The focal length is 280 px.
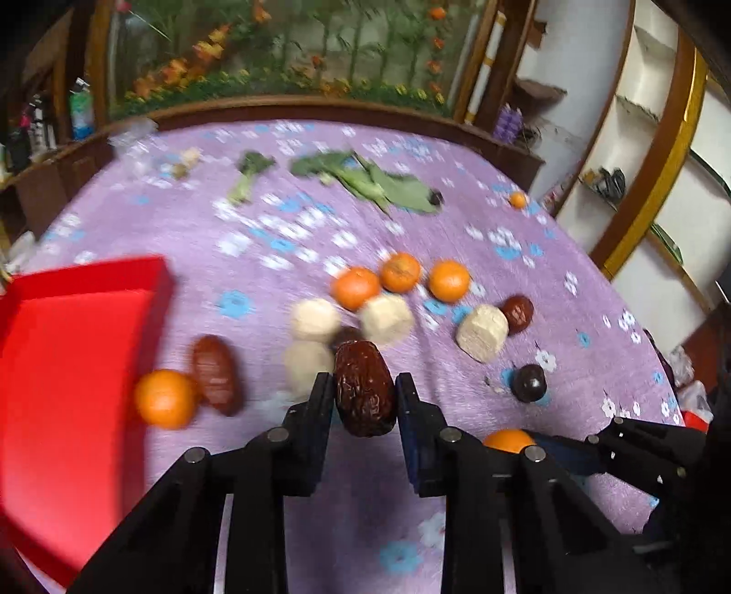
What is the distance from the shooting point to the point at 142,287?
174 mm

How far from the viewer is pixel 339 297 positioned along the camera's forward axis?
0.197 m

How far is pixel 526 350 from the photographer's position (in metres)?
0.214

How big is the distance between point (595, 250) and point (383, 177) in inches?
51.58

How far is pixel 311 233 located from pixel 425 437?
0.729 ft

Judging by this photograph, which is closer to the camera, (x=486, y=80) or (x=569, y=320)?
(x=569, y=320)

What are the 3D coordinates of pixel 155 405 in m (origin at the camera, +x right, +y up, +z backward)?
(-0.107, -0.050, -0.108)

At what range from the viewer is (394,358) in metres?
0.185

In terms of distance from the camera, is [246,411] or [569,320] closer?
[246,411]

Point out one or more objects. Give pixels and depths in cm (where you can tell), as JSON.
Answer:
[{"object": "red tray", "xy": [68, 342]}, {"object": "wrinkled dark red date", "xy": [364, 397], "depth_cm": 10.7}]

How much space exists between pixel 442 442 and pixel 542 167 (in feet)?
6.148

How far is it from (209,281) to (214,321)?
41 millimetres

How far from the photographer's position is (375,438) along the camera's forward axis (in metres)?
0.147

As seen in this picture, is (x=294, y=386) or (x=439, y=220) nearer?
(x=294, y=386)

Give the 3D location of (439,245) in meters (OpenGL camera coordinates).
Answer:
(0.080, 0.067, -0.289)

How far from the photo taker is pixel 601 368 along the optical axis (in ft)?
0.715

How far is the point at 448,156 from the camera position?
55.3 centimetres

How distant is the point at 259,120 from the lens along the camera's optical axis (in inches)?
37.55
